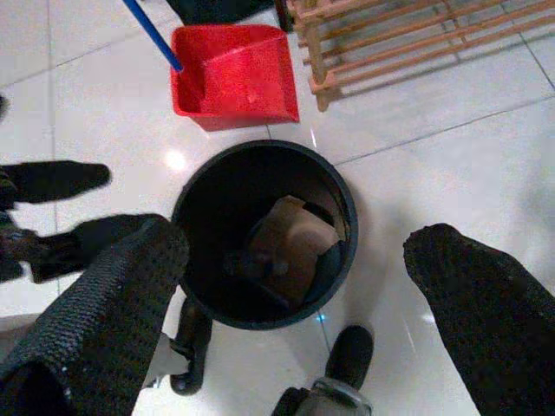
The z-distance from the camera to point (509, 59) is 0.656 m.
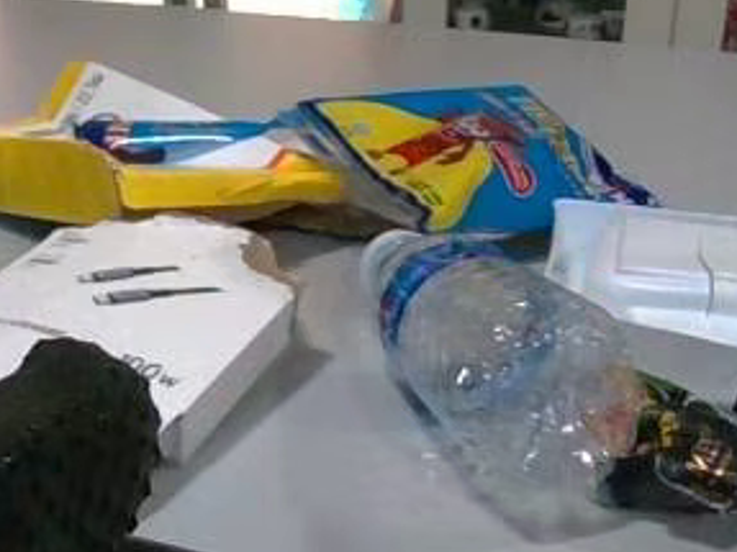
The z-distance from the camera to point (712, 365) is 0.304 m.
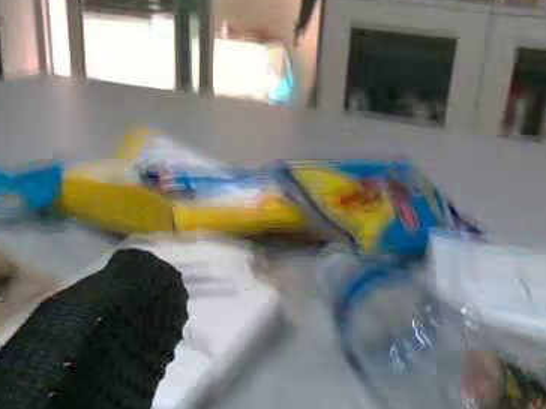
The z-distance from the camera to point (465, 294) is 0.331 m.
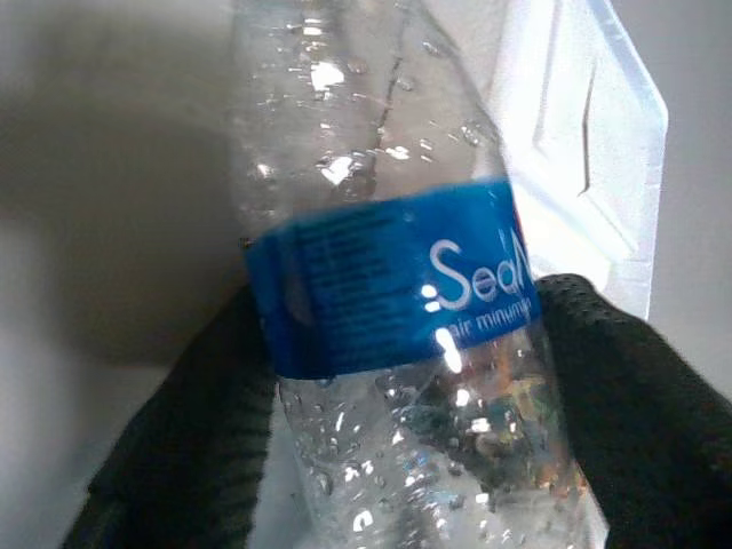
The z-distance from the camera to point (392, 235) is 0.070 m.
